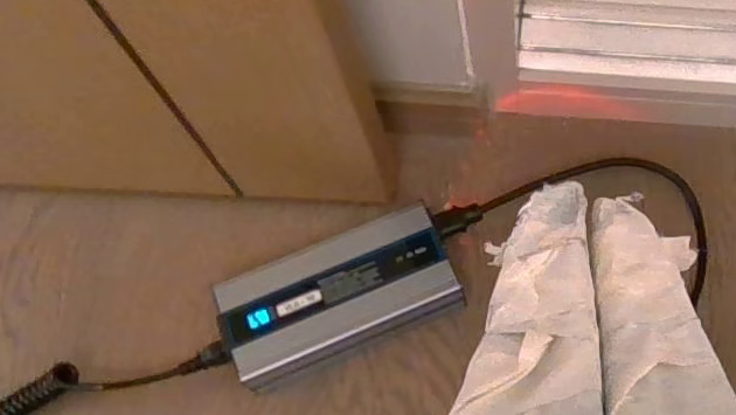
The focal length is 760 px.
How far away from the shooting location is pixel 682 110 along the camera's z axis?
2.614 ft

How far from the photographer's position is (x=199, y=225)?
0.882 meters

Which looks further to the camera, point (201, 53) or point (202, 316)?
point (202, 316)

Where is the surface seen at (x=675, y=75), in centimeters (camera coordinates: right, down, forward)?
(32.3, -14.0, 76.1)

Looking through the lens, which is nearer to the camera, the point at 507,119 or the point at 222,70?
the point at 222,70

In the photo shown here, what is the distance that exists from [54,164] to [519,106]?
491mm

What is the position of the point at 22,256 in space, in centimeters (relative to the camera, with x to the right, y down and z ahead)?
(-37.0, 5.6, 90.7)

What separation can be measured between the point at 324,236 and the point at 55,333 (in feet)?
0.966

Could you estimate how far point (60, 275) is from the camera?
0.887 meters

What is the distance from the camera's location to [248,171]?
0.804m

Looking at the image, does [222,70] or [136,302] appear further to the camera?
[136,302]

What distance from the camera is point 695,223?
2.455 feet

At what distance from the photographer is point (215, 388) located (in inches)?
31.11

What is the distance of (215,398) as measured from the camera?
0.786 m

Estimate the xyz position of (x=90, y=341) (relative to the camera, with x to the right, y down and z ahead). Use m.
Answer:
(-0.282, 0.141, 0.843)

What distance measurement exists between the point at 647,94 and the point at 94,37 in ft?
1.742

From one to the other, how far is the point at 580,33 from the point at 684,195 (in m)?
0.209

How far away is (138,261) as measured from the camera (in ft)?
2.871

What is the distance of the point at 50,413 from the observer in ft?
2.679

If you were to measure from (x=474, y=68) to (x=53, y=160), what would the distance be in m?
0.442

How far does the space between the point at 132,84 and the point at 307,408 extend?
338mm
